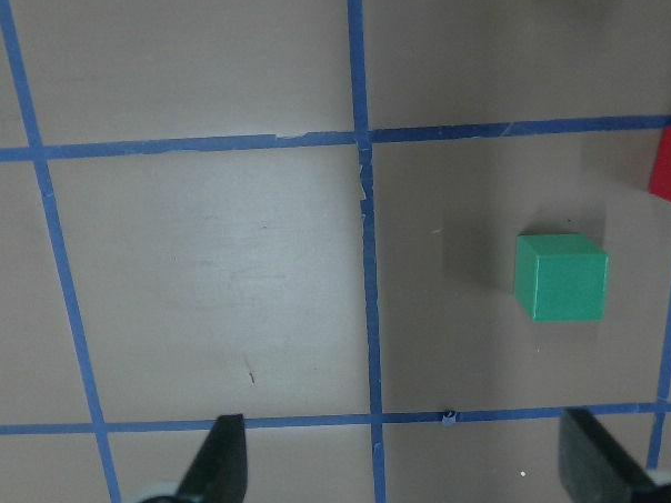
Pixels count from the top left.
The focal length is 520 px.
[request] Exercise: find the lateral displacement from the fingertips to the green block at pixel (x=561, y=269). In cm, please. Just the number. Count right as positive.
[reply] 12.3
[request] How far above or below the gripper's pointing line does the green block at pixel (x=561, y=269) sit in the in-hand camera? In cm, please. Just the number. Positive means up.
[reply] 1.5
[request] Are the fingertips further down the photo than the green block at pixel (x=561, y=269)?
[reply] yes
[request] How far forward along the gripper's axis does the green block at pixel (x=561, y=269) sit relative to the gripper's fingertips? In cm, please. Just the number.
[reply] 19.1
